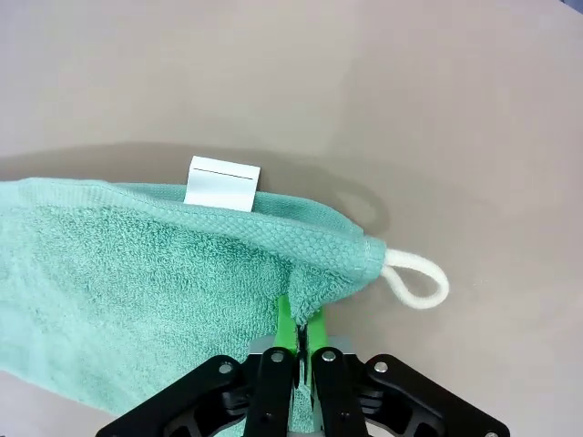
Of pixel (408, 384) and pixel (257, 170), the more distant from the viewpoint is pixel (257, 170).
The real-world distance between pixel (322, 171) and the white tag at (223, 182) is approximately 4.2cm.
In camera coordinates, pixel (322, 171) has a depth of 13.6cm.
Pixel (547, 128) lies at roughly 11.8cm from the camera.
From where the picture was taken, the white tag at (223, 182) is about 13.6cm away.
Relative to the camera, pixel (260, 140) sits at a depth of 13.3cm.
